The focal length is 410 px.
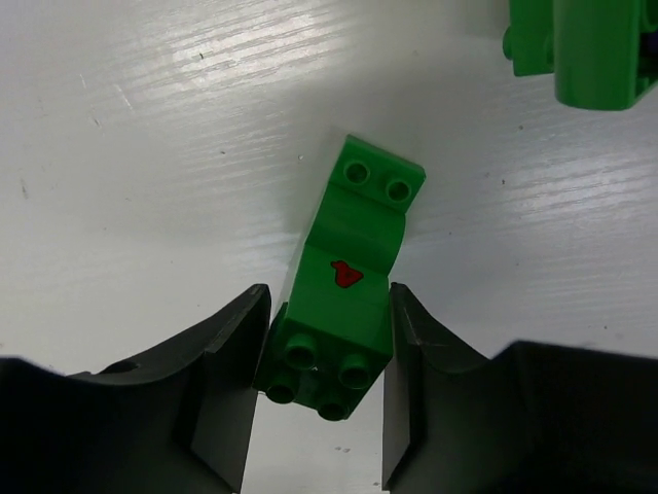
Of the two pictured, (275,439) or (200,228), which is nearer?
(200,228)

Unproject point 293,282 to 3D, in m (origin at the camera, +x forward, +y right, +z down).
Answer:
(0.118, -0.010, 0.009)

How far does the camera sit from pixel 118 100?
0.147 m

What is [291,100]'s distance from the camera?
14.2cm

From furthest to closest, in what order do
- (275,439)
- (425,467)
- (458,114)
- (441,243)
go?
(275,439)
(441,243)
(458,114)
(425,467)

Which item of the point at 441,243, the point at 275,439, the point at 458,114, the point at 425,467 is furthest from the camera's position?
the point at 275,439

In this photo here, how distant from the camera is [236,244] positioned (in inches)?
6.86

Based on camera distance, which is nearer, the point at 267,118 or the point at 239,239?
the point at 267,118

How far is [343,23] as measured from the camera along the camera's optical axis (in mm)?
128

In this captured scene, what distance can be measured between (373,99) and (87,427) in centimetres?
12.7

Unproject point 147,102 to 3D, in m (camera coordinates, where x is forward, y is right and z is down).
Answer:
(0.147, -0.066, -0.054)

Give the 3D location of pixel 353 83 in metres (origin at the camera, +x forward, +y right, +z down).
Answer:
(0.137, 0.008, -0.057)

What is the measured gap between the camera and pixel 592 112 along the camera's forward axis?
0.443ft

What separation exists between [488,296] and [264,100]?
0.123 m

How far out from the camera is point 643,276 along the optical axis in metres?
0.165

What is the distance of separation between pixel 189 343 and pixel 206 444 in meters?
0.021

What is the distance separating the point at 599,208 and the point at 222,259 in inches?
6.05

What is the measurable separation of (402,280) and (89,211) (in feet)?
0.453

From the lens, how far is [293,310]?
0.110 m

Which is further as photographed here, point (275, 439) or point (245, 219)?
point (275, 439)

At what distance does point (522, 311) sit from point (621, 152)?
0.074m

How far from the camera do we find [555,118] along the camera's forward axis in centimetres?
13.7

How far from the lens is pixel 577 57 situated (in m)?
0.071
